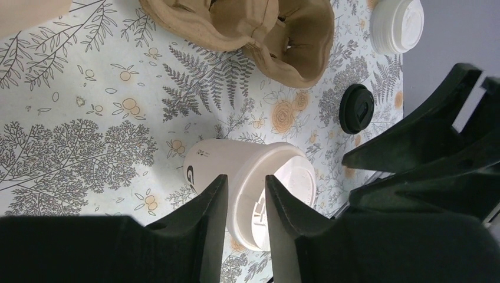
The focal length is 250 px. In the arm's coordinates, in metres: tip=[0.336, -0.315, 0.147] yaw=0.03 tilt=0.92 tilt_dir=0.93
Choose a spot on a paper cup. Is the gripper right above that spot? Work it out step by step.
Paper cup: pixel (245, 160)
Where the gripper would land: (163, 141)
Gap right in the image ≈ 0.021 m
Gap up in the image ≈ -0.001 m
Image right, in the arm's axes = (cos(yaw), sin(yaw)) = (cos(0.03), sin(0.03)) = (1.000, 0.030)
Image up, in the arm's axes = (-sin(yaw), cos(yaw)) = (-0.030, 1.000)
Move = gap right × image right + gap up × image up = 0.021 × (1.000, 0.030) + (-0.001) × (-0.030, 1.000) = (0.021, 0.000) m
Goal = tip + move = (0.336, -0.315) + (0.021, 0.000) = (0.357, -0.315) m
Distance to move = √(0.021² + 0.000²) = 0.021 m
Lined up (within 0.02 m)? 0.021 ≥ 0.02, so no
